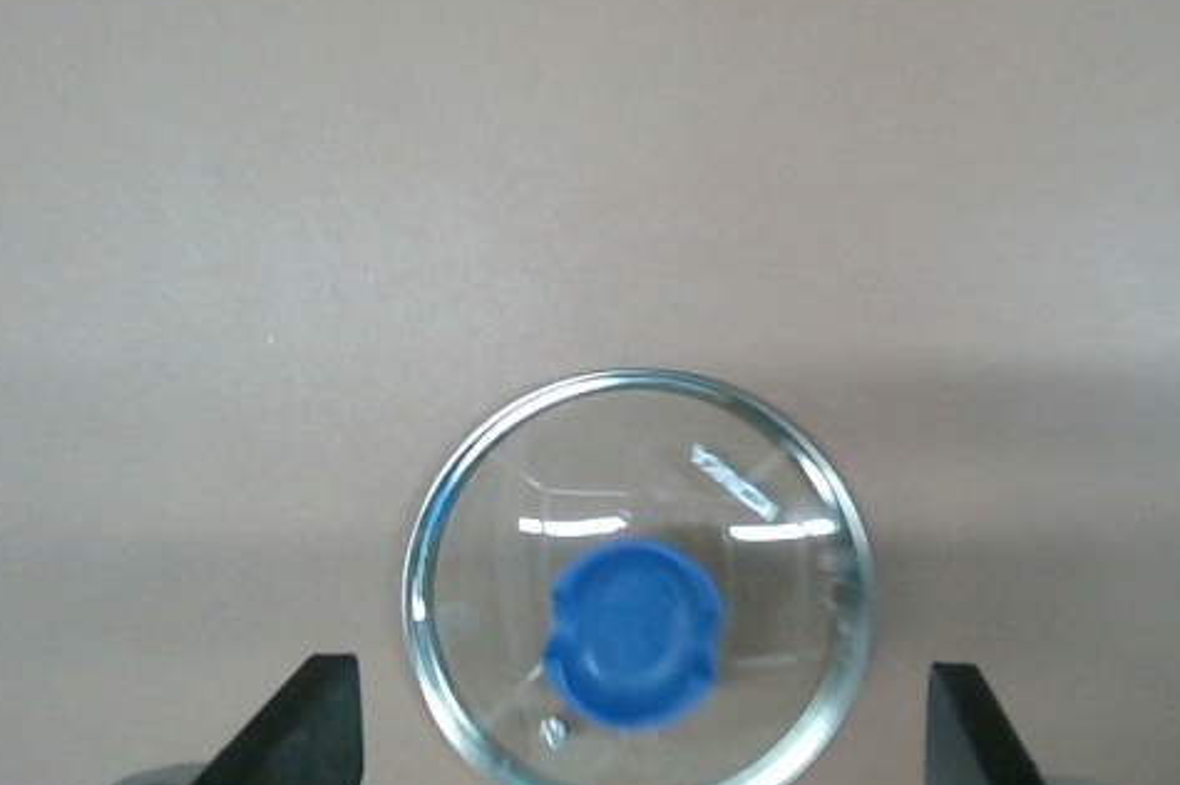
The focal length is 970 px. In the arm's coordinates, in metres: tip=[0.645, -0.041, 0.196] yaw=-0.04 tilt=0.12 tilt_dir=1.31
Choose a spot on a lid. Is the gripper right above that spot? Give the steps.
Lid: at (639, 555)
Spot straight below the gripper: (663, 562)
Offset right in the picture: about -0.008 m
Offset up in the picture: about 0.003 m
Picture right, in the arm's axes = (cos(yaw), sin(yaw)) = (cos(-0.04), sin(-0.04)) = (0.999, -0.040)
Picture up, in the arm's axes = (-sin(yaw), cos(yaw)) = (0.040, 0.999)
Move = offset right * picture right + offset up * picture up = -0.008 * (0.999, -0.040) + 0.003 * (0.040, 0.999) = (-0.008, 0.003) m
Target = tip + move = (0.645, -0.041) + (-0.008, 0.003) = (0.637, -0.038) m
Distance to move = sqrt((-0.008)^2 + 0.003^2) = 0.009 m
Lined up (within 0.02 m)? 0.009 < 0.02, so yes
